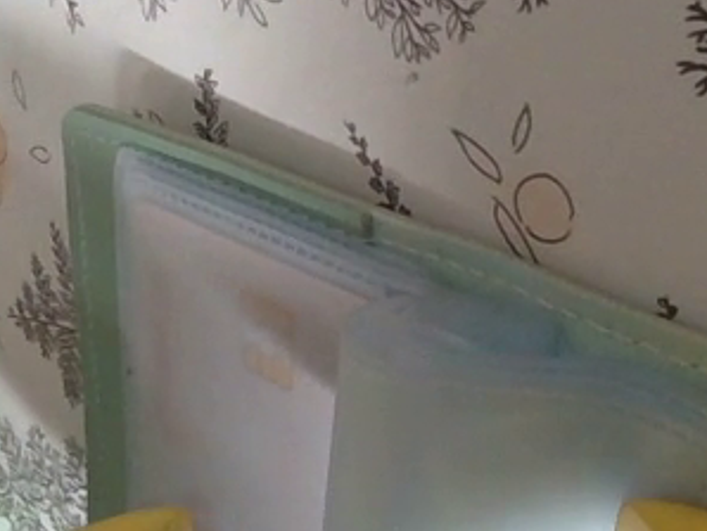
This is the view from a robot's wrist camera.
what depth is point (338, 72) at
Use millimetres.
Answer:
111 millimetres.
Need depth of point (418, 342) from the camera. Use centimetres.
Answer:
9.7 centimetres.
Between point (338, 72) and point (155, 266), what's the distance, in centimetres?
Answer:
3.8 centimetres.
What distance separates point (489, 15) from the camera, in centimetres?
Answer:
9.4 centimetres.
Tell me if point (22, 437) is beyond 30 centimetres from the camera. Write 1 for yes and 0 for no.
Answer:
0
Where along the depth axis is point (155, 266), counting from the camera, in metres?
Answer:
0.128 metres.
